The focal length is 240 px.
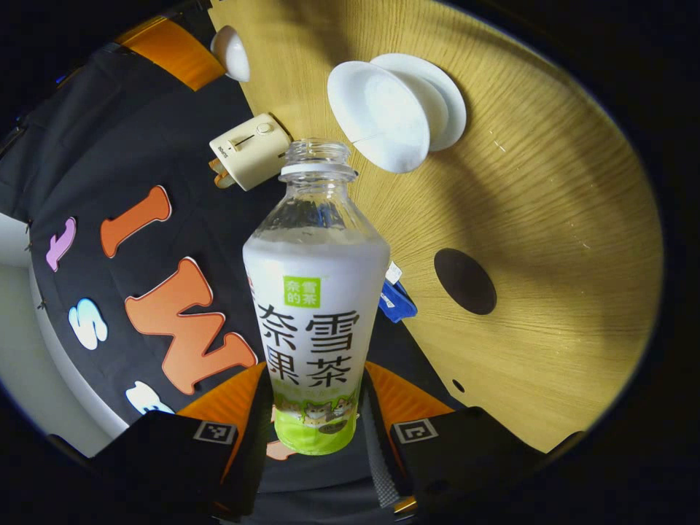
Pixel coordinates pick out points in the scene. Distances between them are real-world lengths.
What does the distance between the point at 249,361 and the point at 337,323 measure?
549 mm

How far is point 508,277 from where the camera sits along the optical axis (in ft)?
0.586

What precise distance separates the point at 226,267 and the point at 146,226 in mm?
321

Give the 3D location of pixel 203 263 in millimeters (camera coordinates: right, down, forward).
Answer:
(-387, 2, 532)

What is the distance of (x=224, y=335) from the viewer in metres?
0.498

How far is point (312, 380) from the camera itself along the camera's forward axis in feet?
0.271

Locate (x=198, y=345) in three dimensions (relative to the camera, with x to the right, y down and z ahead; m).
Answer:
(-0.386, 0.251, 0.476)

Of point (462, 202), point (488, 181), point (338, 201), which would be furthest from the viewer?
point (462, 202)

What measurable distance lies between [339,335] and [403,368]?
611mm

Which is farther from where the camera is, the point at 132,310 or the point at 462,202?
the point at 132,310

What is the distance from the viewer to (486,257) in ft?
0.636

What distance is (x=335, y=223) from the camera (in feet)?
0.253

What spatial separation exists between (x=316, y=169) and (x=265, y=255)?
0.040 metres

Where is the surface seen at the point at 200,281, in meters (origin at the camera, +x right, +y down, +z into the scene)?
(-0.389, 0.055, 0.517)

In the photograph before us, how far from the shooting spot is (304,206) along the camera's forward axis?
0.079 meters

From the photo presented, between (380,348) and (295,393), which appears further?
(380,348)

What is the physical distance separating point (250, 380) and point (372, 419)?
0.066 metres

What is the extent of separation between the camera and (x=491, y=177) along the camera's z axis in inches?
5.34

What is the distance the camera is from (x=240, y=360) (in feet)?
1.611

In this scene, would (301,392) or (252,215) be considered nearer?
(301,392)

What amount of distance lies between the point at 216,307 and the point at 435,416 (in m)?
0.584

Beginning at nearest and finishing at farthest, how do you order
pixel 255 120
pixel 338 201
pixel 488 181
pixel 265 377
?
pixel 338 201, pixel 265 377, pixel 488 181, pixel 255 120

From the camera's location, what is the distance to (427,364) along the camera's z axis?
59.5 cm
